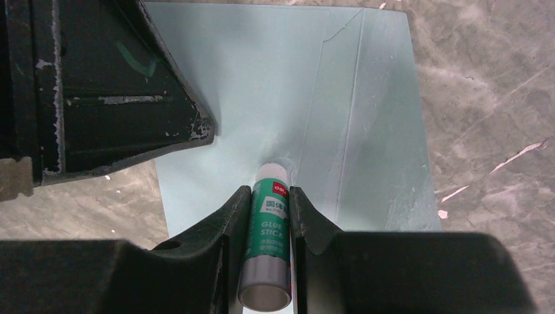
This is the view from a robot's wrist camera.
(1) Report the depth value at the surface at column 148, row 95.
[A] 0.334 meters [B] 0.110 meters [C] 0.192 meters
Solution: B
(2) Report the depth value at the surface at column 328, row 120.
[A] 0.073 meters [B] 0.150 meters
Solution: B
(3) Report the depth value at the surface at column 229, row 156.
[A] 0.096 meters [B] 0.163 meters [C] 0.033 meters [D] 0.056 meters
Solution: B
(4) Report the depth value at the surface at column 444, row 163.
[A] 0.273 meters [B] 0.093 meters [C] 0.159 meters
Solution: C
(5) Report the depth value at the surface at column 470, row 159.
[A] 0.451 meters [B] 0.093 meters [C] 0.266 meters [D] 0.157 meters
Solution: D
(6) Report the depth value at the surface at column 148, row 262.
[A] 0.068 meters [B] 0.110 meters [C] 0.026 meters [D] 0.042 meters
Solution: D
